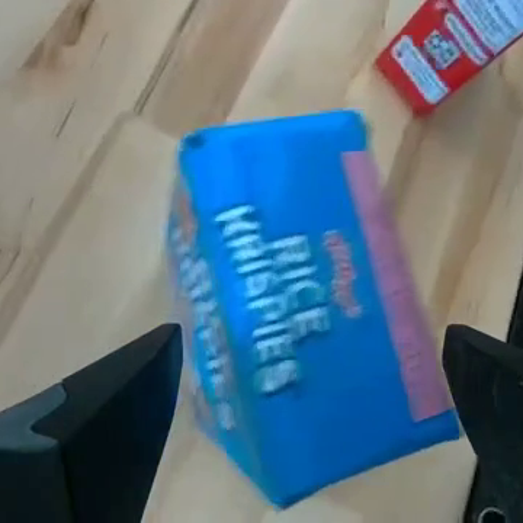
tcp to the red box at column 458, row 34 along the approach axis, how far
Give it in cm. Around 14.3 centimeters.
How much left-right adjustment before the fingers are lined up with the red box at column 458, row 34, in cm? Right 7.4 centimeters.
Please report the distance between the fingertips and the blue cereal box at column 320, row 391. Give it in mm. Around 25 millimeters.
